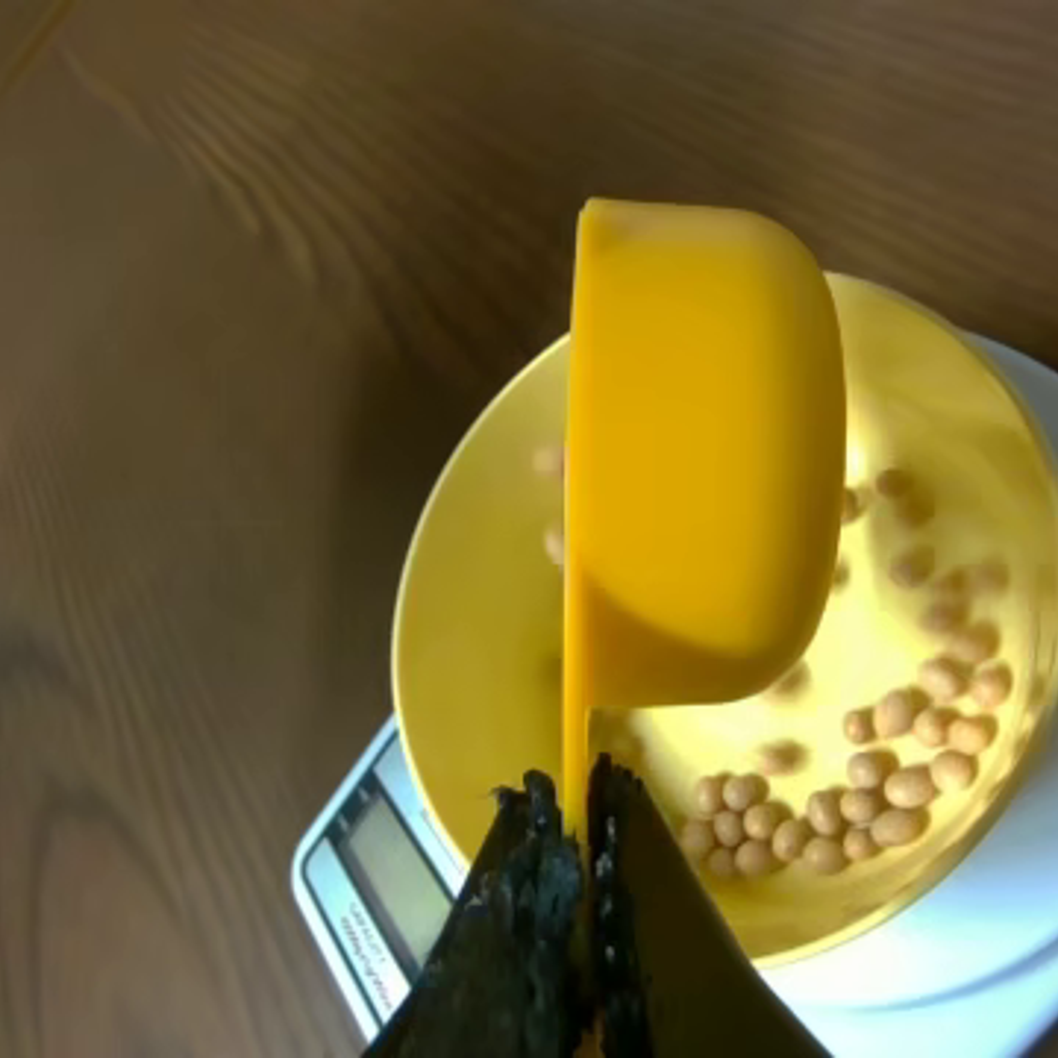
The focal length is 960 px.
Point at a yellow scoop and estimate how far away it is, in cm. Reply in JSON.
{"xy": [706, 407], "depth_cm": 9.8}
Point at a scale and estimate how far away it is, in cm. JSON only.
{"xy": [959, 980], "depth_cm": 15.9}
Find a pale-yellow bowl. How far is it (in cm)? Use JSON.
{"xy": [941, 424], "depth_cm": 15.4}
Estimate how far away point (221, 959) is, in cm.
29.0
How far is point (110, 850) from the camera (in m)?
0.334
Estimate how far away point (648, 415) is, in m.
0.097
